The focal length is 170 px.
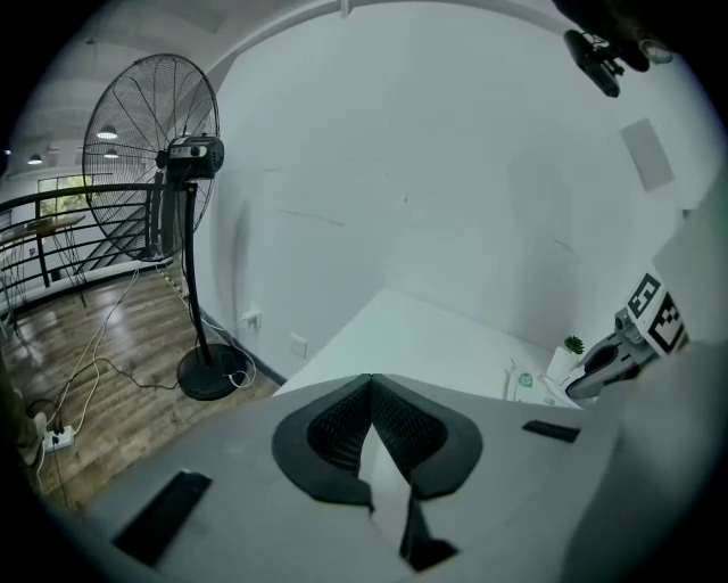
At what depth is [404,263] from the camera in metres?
0.47

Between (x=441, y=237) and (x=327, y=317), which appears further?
(x=327, y=317)

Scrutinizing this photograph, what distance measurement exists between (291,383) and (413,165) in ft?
1.75

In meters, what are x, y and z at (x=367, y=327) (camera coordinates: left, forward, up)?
(-0.001, 0.276, -0.058)

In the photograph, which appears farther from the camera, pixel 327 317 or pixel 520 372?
pixel 327 317

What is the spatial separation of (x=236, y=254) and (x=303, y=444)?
0.94m

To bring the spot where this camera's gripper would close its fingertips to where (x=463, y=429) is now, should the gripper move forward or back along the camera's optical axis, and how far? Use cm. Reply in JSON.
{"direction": "back", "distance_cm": 6.5}

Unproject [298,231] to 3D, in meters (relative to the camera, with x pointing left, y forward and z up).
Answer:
(0.241, 0.560, 0.211)

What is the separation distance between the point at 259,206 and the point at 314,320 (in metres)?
0.52

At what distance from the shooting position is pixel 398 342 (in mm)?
262

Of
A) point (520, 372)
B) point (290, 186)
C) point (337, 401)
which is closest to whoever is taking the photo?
point (337, 401)

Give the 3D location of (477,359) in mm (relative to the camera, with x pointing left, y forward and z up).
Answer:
(-196, 266, -120)

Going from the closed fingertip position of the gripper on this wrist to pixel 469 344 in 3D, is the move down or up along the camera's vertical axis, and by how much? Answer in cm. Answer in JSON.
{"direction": "down", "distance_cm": 5.2}

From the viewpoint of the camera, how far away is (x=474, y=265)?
0.41 metres

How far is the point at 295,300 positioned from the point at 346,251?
29.0cm

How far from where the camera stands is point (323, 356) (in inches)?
7.52

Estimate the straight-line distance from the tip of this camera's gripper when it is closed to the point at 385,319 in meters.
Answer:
0.21

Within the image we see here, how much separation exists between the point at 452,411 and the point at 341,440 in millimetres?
50

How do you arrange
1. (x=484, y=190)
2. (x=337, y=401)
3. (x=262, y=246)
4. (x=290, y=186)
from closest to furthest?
(x=337, y=401) → (x=484, y=190) → (x=290, y=186) → (x=262, y=246)

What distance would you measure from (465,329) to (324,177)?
0.60m

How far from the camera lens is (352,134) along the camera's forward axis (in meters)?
0.42

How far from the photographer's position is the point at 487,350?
0.995 ft

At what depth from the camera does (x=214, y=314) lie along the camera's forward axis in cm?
94.0

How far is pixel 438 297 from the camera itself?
0.46 meters

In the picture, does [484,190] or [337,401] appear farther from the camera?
[484,190]

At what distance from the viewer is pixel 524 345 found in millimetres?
372

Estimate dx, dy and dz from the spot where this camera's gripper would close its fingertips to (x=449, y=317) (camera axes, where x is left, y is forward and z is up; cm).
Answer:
(-20.5, 30.8, -1.2)
